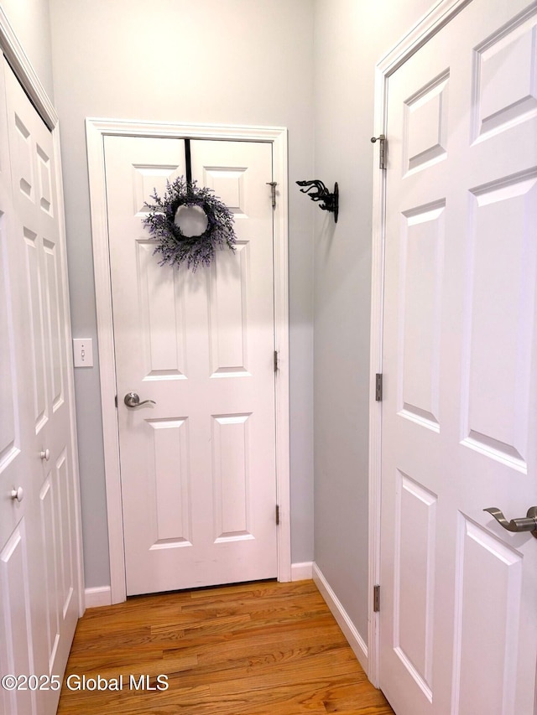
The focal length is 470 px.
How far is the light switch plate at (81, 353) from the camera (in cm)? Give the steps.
Endpoints: (83, 338), (83, 368)
Physical size ≈ 13.5 cm
Size in the image = 368 - 338 = 30 px
Distance = focal length * physical size / size in the image = 470 * 13.5 / 30 = 211.5 cm
